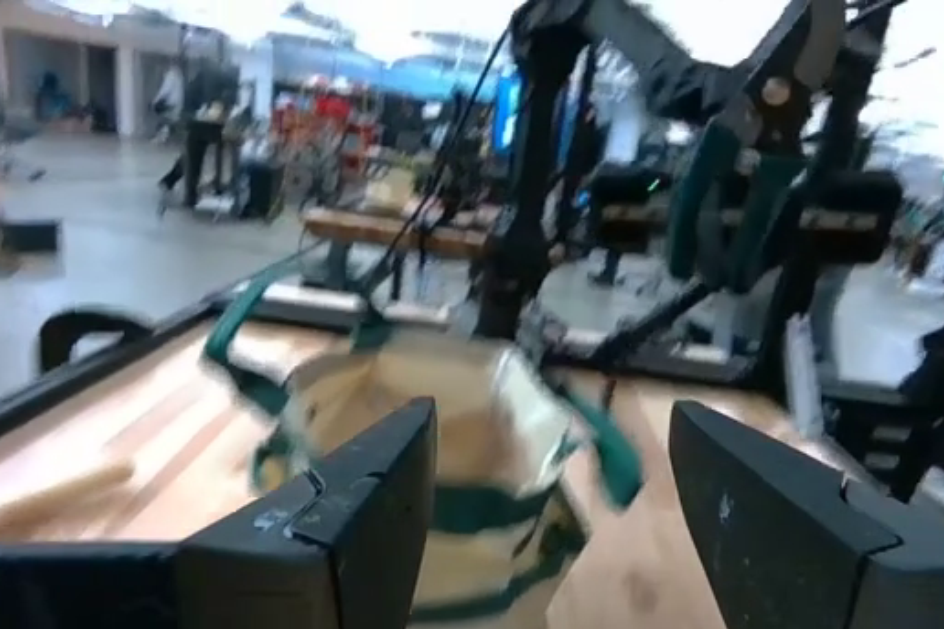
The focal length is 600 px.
Question: The bag @ column 505, row 540 doesn't move, so does the wooden handle @ column 42, row 503 have to travel farther from the camera or closer to the camera to get to it?
Answer: closer

Question: The bag @ column 505, row 540 stays where it is. Does the wooden handle @ column 42, row 503 need to be moved left or right to reach it?
Answer: right

Question: Which way in the image should the gripper move, vertically, to close in on the bag @ column 505, row 540? Reply with up or down.
Answer: down

